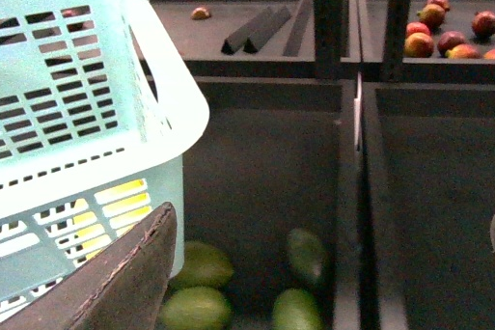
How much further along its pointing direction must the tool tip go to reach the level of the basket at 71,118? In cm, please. roughly 29.3 centimeters
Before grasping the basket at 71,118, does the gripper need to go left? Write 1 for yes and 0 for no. 1
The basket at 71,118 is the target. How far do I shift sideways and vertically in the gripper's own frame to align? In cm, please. left: 26.2 centimeters, down: 12.5 centimeters
